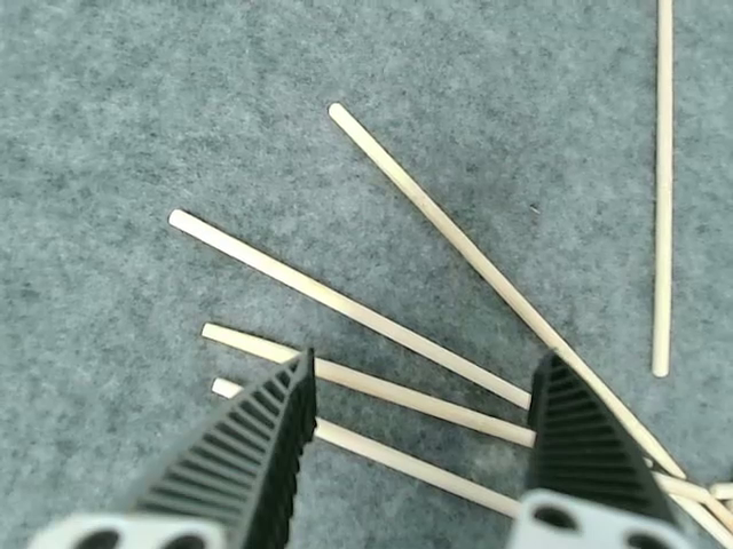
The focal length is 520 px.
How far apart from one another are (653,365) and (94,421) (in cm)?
18.9

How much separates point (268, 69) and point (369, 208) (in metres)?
0.060

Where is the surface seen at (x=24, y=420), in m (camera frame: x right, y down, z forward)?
(-0.102, 0.042, 0.154)

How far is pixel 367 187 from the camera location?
18.0cm

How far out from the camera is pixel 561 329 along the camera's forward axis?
0.604 feet

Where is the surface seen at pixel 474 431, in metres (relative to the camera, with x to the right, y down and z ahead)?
(0.037, 0.052, 0.175)

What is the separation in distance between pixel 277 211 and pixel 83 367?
7.7cm

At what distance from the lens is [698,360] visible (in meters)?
0.191

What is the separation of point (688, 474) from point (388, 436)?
11.0cm

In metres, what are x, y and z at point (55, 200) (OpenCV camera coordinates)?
(-0.097, -0.024, 0.163)

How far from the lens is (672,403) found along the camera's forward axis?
18.7 cm

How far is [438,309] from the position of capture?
0.178 metres

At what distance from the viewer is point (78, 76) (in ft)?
0.556

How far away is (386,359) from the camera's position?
17.2 cm

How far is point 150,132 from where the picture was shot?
171mm

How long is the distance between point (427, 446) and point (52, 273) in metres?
0.131

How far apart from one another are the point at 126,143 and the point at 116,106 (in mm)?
13

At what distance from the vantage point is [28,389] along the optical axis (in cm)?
15.5
